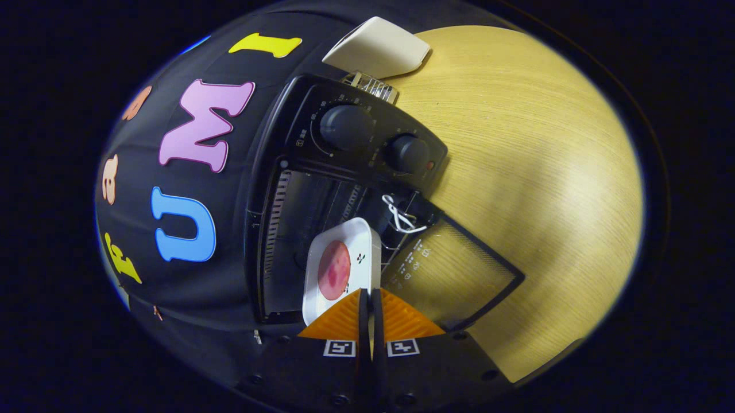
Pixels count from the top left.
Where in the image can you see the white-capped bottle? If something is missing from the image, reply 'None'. None
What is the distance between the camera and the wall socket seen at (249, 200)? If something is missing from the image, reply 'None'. None
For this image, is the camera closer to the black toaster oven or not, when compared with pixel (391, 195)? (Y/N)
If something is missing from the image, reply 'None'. Y
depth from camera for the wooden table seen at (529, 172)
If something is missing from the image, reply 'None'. roughly 14.2cm
